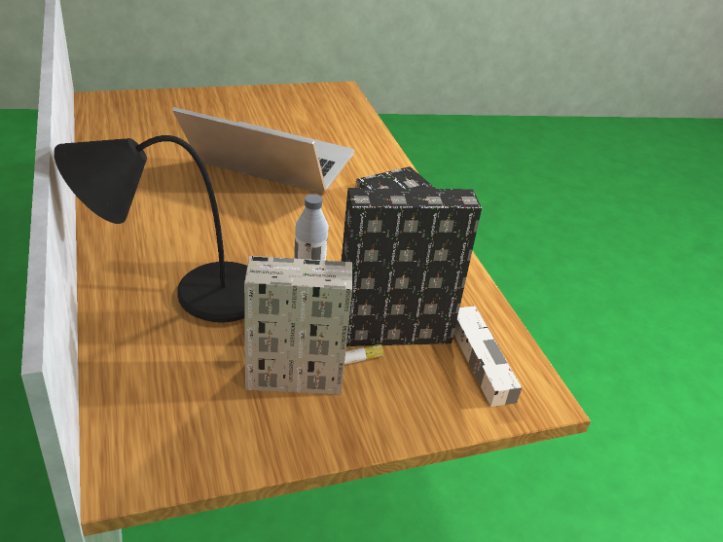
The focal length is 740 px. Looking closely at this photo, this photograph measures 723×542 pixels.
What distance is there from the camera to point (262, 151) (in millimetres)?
1530

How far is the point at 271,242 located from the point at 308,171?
0.19 metres

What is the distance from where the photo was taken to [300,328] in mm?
1068

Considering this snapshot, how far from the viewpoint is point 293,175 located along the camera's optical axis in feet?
5.20

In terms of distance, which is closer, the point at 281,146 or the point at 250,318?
the point at 250,318

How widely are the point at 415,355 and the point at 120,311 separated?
505mm

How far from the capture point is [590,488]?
1970 mm

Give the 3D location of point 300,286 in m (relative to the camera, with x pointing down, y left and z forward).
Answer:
(0.021, 0.085, 1.021)

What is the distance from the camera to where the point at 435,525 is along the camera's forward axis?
72.44 inches

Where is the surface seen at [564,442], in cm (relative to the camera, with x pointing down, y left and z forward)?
(48.5, -57.6, 209.0)

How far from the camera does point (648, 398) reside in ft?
7.40

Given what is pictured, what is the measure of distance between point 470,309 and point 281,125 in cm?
81.1

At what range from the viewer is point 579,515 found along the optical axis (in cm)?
190.2

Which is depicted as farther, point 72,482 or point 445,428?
point 445,428

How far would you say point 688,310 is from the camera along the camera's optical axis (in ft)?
8.59

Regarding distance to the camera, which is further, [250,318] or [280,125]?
[280,125]

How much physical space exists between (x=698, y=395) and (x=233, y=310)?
1658mm
